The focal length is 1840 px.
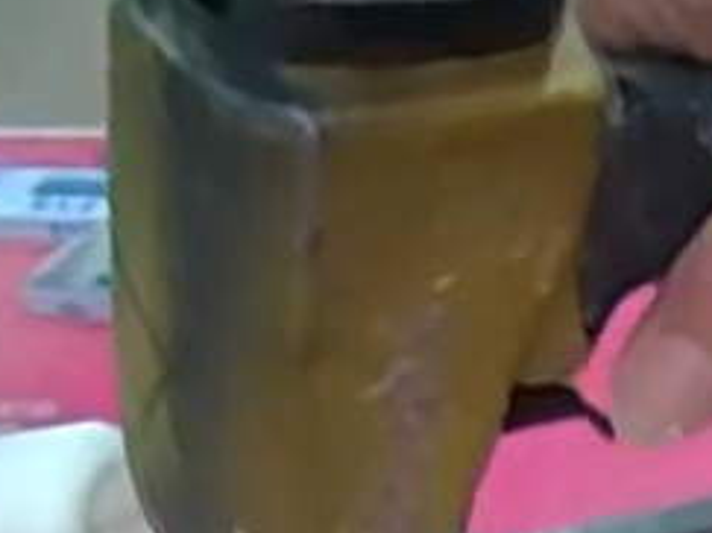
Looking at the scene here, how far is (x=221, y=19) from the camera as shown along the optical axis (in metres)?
0.239

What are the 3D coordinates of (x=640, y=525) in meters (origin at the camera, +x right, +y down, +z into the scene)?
(0.052, 0.047, 0.339)

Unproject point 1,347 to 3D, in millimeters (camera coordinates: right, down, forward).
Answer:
(-160, 36, 831)

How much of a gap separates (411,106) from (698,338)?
7.3 centimetres

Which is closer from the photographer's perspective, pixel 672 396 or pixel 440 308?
pixel 440 308

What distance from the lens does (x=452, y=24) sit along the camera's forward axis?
240 millimetres

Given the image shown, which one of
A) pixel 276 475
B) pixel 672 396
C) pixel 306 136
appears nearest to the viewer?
pixel 306 136

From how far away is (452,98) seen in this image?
0.796ft

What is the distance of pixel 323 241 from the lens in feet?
0.790

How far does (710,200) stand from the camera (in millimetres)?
286

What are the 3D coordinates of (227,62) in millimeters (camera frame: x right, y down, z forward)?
(-17, -27, 239)

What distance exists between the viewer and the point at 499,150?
0.249 meters

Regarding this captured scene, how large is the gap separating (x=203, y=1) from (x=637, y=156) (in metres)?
0.077

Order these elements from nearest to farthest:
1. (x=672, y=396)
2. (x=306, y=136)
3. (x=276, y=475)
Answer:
(x=306, y=136) < (x=276, y=475) < (x=672, y=396)

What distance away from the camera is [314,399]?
25.3cm

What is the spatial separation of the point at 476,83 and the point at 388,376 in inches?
1.67

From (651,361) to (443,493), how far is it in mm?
43

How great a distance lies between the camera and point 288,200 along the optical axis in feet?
0.775

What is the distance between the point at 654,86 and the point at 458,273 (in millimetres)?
56

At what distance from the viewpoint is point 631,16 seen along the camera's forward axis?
0.292 m

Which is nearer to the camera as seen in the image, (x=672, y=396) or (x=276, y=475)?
(x=276, y=475)

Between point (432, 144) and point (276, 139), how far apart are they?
23 millimetres

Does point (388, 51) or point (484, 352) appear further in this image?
point (484, 352)
